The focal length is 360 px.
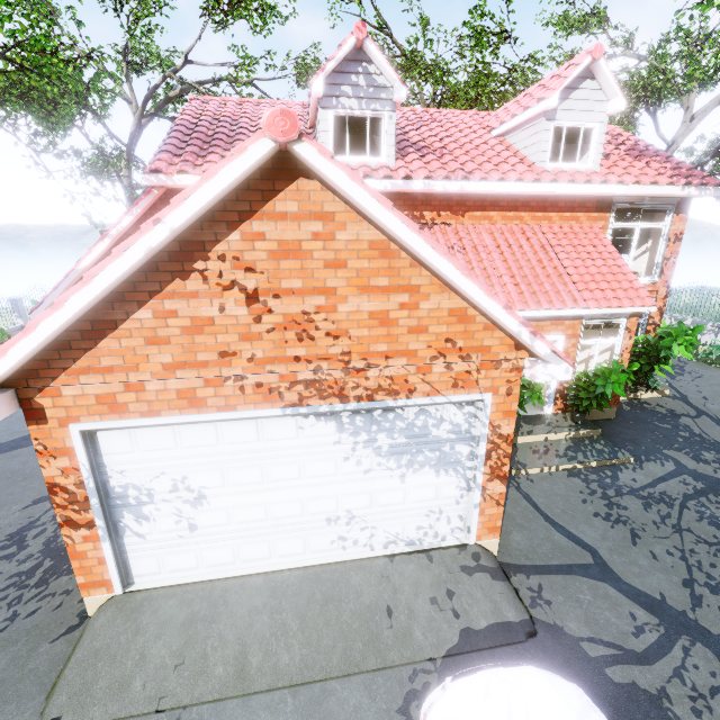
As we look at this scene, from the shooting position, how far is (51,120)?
31.4ft

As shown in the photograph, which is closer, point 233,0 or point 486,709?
point 486,709

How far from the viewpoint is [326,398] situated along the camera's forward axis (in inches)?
179

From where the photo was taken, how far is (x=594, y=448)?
8.62 meters

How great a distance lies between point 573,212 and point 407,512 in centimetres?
1004

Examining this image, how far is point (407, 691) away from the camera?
4078mm

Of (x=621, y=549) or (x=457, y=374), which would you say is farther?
(x=621, y=549)

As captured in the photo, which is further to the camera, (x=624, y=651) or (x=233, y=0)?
(x=233, y=0)

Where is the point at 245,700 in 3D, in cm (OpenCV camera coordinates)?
(-127, 378, 400)

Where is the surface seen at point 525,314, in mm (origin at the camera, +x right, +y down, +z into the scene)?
(3983, -1094, 8641)

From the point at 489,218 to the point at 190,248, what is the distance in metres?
8.90

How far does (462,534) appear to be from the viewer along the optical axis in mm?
5734

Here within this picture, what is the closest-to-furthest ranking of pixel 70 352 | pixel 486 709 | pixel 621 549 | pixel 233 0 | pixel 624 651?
pixel 486 709, pixel 70 352, pixel 624 651, pixel 621 549, pixel 233 0

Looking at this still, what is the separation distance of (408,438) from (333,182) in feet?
11.0

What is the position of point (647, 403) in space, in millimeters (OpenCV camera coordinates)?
(9107, 1372, 11406)

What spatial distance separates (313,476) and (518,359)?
3199 mm

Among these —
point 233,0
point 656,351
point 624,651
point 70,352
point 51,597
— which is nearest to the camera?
point 70,352

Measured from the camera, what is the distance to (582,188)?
9.74 metres

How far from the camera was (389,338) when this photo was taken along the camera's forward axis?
443cm

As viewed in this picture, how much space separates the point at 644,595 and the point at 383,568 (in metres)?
3.76

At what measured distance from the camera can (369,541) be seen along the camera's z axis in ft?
17.9

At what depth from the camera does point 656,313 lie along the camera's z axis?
12.1 metres

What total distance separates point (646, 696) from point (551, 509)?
3037mm
